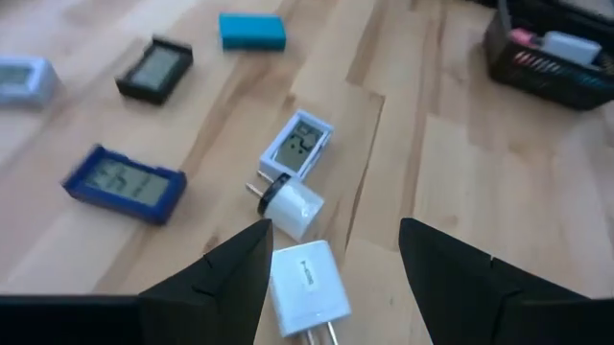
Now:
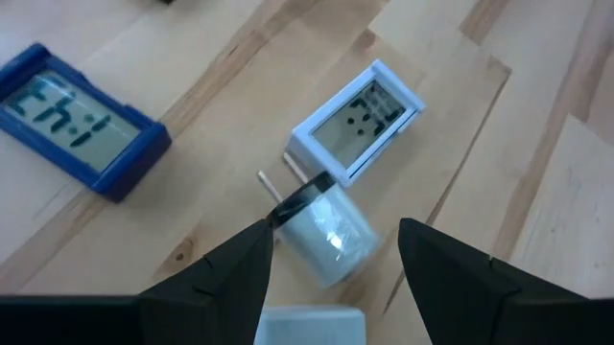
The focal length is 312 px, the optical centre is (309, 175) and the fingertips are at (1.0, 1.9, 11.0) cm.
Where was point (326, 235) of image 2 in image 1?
[294, 205]
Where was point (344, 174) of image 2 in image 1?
[297, 174]
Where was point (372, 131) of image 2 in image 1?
[307, 149]
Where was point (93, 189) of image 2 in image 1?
[147, 220]
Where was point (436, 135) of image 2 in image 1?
[348, 144]
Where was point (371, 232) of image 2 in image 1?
[321, 198]
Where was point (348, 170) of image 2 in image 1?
[299, 172]
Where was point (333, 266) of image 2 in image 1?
[303, 220]
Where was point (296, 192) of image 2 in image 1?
[269, 187]
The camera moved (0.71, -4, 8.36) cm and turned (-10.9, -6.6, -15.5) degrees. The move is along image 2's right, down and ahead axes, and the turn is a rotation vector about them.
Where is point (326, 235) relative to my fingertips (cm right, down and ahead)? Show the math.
Match in image 1: (294, 205)
Lens distortion: small
With the camera's turn undone = (294, 205) rotated by (10.9, 6.6, 15.5) degrees = (330, 146)
Shift in y = 146 − 235 = -89 px
Pixels from centre = 146 − 175 = -29 px
Depth = (focal length × move down − pixels from centre × move ahead) / shift = (312 × (-4) − (-29) × 8.36) / (-89) = (-1248 − (-242.44)) / (-89) = -1005.56 / (-89) = 11.3 cm
Right of the camera = (x − centre x) × depth / focal length = (326 − 309) × 11.3 / 312 = 0.6 cm
Down from the camera = (y − centre y) × depth / focal length = (235 − 175) × 11.3 / 312 = 2.2 cm
From the fingertips = (right, down, depth) − fingertips = (0.6, 2.2, 11.3) − (1.0, 1.9, 11.0) = (-0.4, 0.3, 0.3) cm
Is that point where the fingertips would close? yes
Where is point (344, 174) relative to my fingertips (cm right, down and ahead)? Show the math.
Match in image 1: (297, 174)
Lens distortion: small
With the camera's turn undone = (297, 174) rotated by (10.9, 6.6, 15.5) degrees = (342, 116)
Shift in y = 116 − 174 = -58 px
Pixels from centre = 116 − 175 = -59 px
Depth = (focal length × move down − pixels from centre × move ahead) / shift = (312 × (-4) − (-59) × 8.36) / (-58) = (-1248 − (-493.24)) / (-58) = -754.76 / (-58) = 13.0 cm
Right of the camera = (x − centre x) × depth / focal length = (344 − 309) × 13.0 / 312 = 1.5 cm
Down from the camera = (y − centre y) × depth / focal length = (174 − 175) × 13.0 / 312 = 0.0 cm
From the fingertips = (right, down, depth) − fingertips = (1.5, 0.0, 13.0) − (1.0, 1.9, 11.0) = (0.5, -1.9, 2.0) cm
Is that point where the fingertips would close? no
